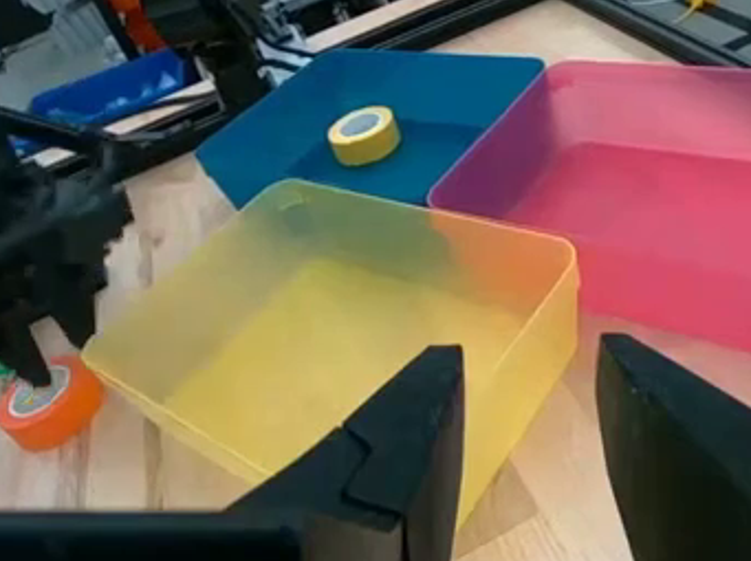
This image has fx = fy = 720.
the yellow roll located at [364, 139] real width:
5.7 cm
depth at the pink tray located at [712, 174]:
50.0 cm
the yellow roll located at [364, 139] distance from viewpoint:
61.5 cm
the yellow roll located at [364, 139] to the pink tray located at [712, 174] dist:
28.6 cm
